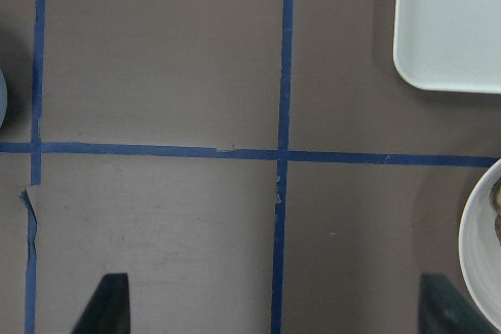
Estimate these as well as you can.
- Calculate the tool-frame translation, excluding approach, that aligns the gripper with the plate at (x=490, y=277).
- Aligning the claw with the plate at (x=490, y=277) in gripper coordinates takes 23.1 cm to the right and 12.8 cm down.
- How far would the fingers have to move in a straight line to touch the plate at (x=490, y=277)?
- The Euclidean distance from the gripper fingertips to the plate at (x=490, y=277) is 38.4 cm.
